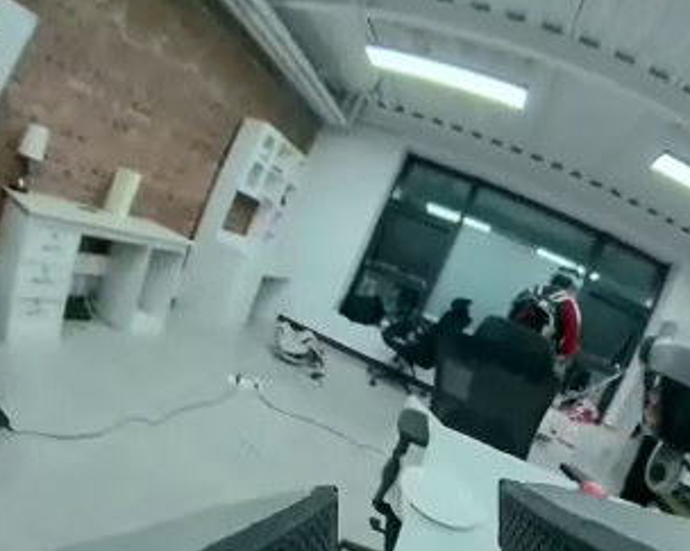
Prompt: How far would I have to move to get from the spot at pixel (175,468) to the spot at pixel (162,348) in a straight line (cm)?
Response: 119.8

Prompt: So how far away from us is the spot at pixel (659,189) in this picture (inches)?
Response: 95.7

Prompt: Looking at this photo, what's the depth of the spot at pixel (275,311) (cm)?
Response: 397.6

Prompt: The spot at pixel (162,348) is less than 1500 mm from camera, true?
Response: No.

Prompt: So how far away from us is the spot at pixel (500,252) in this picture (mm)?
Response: 3783

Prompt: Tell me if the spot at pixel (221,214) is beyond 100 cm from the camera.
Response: Yes.

